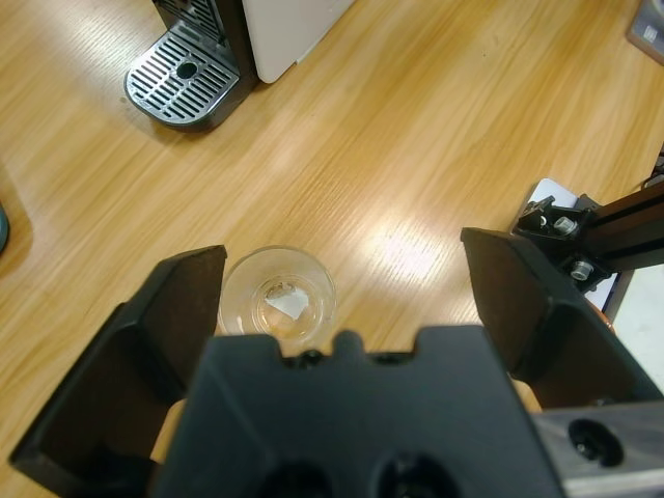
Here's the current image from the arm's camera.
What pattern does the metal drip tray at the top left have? Rows of slots
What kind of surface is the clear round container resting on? A wood-grain tabletop
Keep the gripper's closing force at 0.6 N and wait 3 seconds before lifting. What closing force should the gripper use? The gripper should use a closing force of 0.6 N.
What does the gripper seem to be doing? Reaching for a clear cup
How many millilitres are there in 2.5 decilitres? There are 250 millilitres in 2.5 decilitres.
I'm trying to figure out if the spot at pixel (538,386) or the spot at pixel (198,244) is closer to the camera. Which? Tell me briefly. Closer: the spot at pixel (538,386)
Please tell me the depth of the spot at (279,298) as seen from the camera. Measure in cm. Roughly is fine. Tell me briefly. I'd estimate 27 centimeters.
